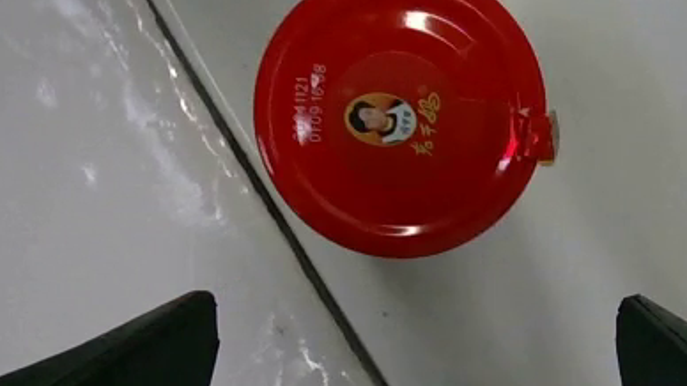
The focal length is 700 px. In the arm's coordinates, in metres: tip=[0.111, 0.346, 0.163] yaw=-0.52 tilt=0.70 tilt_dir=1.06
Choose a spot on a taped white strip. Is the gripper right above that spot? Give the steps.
Taped white strip: at (126, 247)
Where the gripper would land: (432, 207)
Gap right in the image ≈ -0.129 m
Gap up in the image ≈ -0.018 m
Image right, in the arm's axes = (cos(yaw), sin(yaw)) = (cos(-0.52), sin(-0.52)) = (0.868, -0.497)
Image up, in the arm's axes = (-sin(yaw), cos(yaw)) = (0.497, 0.868)
Move = gap right * image right + gap up * image up = -0.129 * (0.868, -0.497) + (-0.018) * (0.497, 0.868) = (-0.121, 0.048) m
Goal = tip + move = (0.111, 0.346) + (-0.121, 0.048) = (-0.010, 0.394) m
Length of the move = sqrt((-0.121)^2 + 0.048^2) = 0.130 m
Lined up (within 0.02 m)? 0.130 >= 0.02, so no
